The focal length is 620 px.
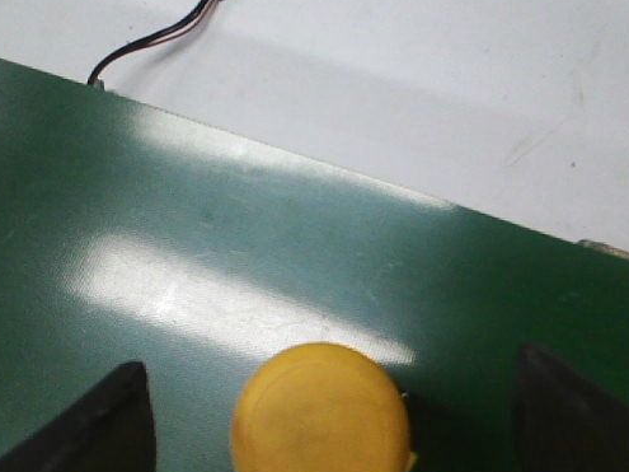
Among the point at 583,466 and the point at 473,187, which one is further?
the point at 473,187

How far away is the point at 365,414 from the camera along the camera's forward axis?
0.416ft

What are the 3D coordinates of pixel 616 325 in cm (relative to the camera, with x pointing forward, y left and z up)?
(19.9, -9.6, -2.8)

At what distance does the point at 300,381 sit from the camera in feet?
0.429

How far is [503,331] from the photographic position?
0.202m

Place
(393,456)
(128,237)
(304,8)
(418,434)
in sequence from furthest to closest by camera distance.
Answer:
(304,8) → (128,237) → (418,434) → (393,456)

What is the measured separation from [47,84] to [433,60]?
0.575 ft

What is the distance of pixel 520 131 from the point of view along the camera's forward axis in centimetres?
29.2

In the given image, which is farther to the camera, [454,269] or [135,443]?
[454,269]

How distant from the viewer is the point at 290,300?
211mm

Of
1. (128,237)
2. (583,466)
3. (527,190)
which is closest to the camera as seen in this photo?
(583,466)

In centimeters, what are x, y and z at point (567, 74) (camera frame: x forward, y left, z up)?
(29.7, -12.0, 7.7)

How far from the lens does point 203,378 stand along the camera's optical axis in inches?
8.20

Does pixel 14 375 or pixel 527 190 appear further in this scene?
pixel 527 190

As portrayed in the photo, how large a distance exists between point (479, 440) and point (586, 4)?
8.83 inches

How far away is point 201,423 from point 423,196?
10.6 cm

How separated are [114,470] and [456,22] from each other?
0.276 metres

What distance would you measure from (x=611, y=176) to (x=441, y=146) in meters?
0.077

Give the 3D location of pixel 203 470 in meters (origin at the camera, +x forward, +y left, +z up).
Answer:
(0.201, 0.035, -0.074)

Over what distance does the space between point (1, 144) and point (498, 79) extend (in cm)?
21.9

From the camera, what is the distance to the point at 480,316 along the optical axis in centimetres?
20.4

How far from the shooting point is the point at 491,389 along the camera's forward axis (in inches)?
7.81

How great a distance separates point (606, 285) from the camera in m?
0.202
